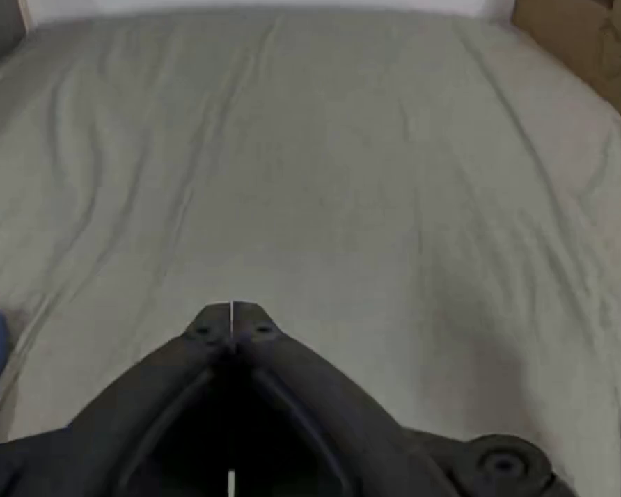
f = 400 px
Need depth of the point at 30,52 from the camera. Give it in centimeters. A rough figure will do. 67 cm.
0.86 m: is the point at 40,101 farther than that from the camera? No.
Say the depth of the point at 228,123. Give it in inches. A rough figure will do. 21 in.
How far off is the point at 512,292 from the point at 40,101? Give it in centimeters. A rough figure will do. 76 cm.
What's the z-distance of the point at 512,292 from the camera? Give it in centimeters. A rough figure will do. 40 cm.
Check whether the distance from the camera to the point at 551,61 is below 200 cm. Yes.
